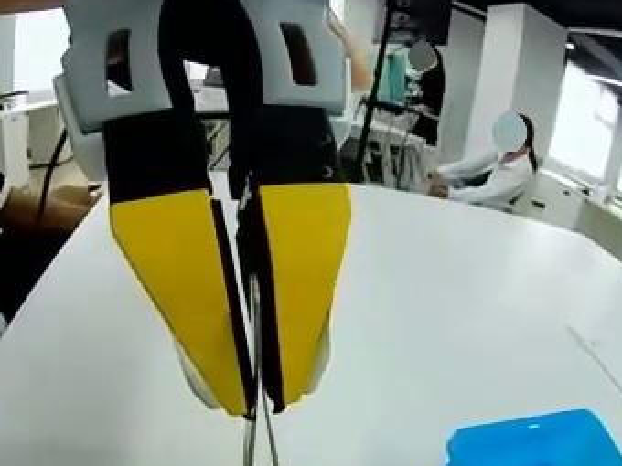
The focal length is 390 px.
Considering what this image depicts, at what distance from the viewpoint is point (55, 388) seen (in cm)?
18.4

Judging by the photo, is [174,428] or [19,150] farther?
[19,150]

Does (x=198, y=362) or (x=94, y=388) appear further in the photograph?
(x=94, y=388)

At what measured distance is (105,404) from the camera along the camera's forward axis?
18.3 centimetres

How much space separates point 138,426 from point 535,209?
12.831 ft

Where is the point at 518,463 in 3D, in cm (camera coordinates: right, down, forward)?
(12.8, 12.4, 17.3)

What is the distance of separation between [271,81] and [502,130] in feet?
8.442

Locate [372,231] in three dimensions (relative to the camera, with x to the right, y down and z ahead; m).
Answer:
(0.082, -0.004, 0.519)

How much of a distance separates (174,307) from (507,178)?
2.349 metres

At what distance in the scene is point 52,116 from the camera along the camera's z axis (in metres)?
3.288

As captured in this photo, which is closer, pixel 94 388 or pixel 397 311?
pixel 94 388

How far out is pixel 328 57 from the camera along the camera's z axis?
0.326 ft

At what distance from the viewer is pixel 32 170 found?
3.321m

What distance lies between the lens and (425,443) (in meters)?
0.201

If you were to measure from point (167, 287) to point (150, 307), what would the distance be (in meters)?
0.237

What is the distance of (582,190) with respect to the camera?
2610 mm

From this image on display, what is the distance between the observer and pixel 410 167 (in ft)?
8.242
